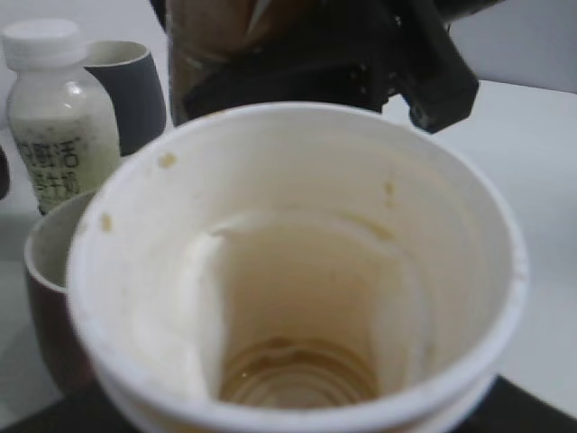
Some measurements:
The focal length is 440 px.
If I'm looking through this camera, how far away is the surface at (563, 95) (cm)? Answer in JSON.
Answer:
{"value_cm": 54.7}
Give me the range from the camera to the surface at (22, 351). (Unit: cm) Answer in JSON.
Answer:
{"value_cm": 23.8}
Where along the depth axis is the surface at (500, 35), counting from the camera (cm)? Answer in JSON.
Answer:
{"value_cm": 56.2}
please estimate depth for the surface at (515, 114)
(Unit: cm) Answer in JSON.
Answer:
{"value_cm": 49.7}
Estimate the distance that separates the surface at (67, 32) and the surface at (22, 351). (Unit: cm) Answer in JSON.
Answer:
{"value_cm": 17.1}
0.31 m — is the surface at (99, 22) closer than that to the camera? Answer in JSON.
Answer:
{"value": false}
